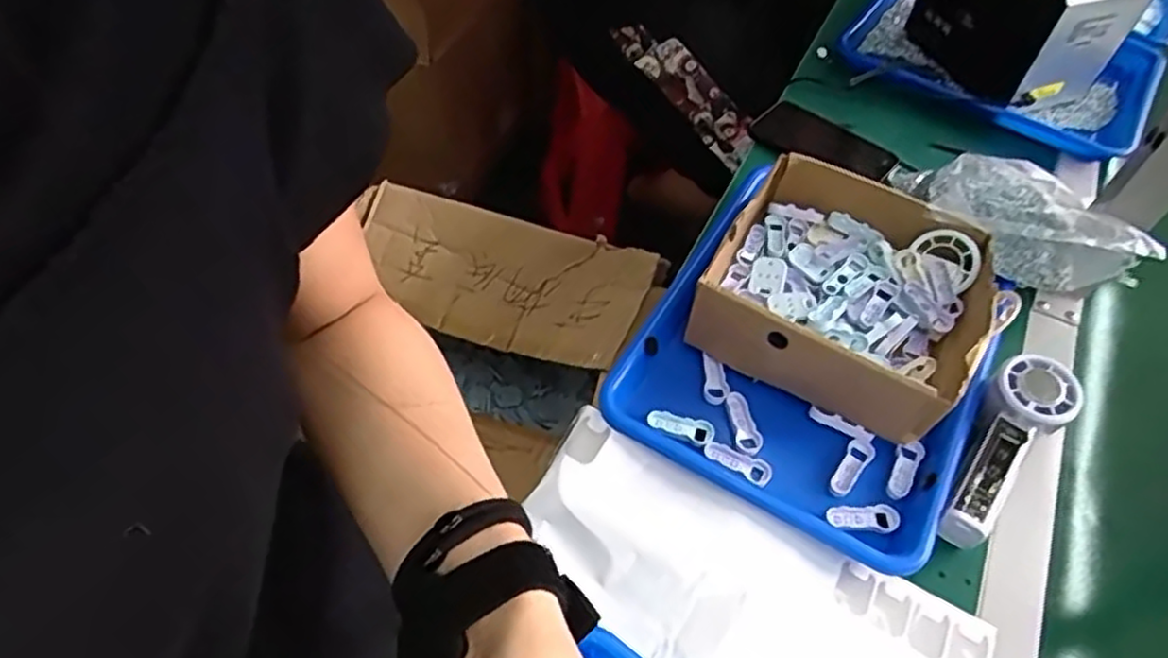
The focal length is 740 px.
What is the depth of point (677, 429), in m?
0.559
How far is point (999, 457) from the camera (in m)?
0.515
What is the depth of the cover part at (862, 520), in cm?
52.3
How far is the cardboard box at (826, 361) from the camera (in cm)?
60.3
